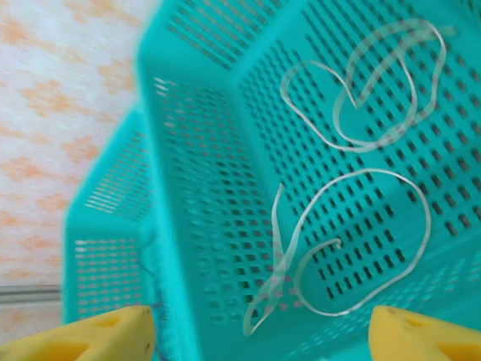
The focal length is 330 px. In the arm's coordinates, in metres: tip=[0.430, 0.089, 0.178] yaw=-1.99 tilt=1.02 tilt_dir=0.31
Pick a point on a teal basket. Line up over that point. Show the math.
Teal basket: pixel (115, 257)
Where the gripper would land: (420, 300)
Gap right in the image ≈ -0.410 m
Gap up in the image ≈ 0.041 m
Image right, in the arm's axes = (cos(yaw), sin(yaw)) = (cos(-1.99), sin(-1.99)) = (-0.407, -0.913)
Image up, in the arm's axes = (-sin(yaw), cos(yaw)) = (0.913, -0.407)
Move = gap right · image right + gap up · image up = -0.410 · (-0.407, -0.913) + 0.041 · (0.913, -0.407) = (0.204, 0.358) m
Goal = tip + move = (0.430, 0.089) + (0.204, 0.358) = (0.634, 0.447) m
Distance to move = √(0.204² + 0.358²) = 0.412 m
Lined up before moving (within 0.02 m)? 0.412 ≥ 0.02, so no
